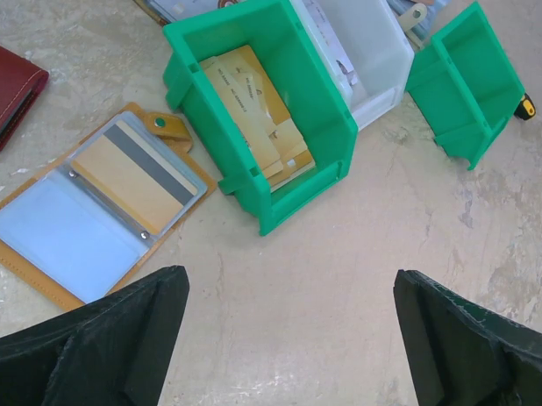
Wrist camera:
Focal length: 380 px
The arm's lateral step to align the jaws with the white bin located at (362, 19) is 0.067 metres right.
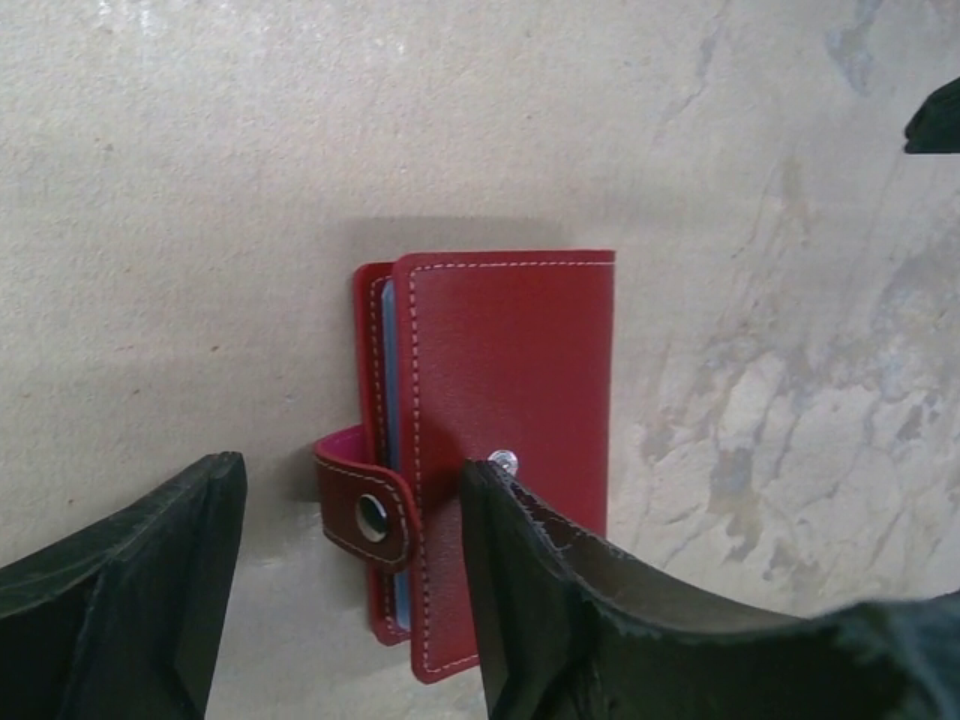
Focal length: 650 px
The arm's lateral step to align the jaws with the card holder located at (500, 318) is 0.036 metres right.
